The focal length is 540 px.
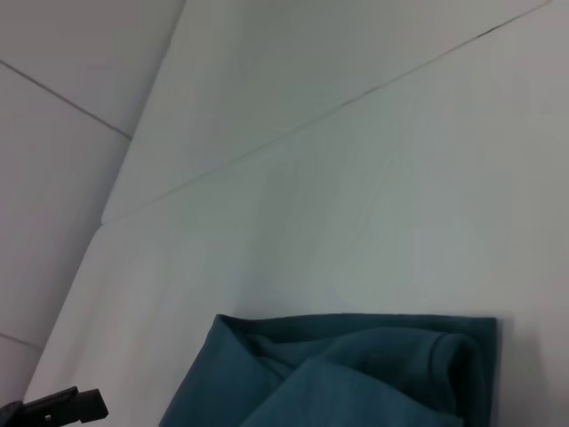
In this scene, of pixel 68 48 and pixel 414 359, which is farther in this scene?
pixel 68 48

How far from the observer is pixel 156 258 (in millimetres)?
653

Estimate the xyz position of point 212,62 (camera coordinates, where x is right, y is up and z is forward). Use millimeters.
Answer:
(-118, 234, 823)

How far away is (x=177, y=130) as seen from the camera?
0.81m

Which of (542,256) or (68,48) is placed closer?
(542,256)

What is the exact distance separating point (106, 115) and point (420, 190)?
782 millimetres

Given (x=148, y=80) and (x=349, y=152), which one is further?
(x=148, y=80)

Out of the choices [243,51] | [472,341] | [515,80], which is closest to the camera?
[472,341]

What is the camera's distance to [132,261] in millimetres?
706

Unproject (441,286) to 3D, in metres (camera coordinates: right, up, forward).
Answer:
(0.087, -0.040, 0.310)

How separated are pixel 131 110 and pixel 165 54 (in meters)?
0.14

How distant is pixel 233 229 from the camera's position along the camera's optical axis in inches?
20.95

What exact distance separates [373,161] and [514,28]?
128 millimetres

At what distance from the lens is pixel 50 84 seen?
3.068ft

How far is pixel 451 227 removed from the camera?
0.32 metres

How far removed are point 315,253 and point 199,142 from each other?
35.2 cm

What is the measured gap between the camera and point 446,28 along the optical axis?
1.361ft

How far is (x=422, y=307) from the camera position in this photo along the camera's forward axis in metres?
0.31

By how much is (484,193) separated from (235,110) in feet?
1.35

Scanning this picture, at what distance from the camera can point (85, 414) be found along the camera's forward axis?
389 millimetres

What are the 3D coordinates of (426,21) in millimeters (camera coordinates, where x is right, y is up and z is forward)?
(111, 157, 439)

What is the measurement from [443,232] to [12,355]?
79.1cm

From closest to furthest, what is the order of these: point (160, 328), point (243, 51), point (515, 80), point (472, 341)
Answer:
point (472, 341) → point (515, 80) → point (160, 328) → point (243, 51)
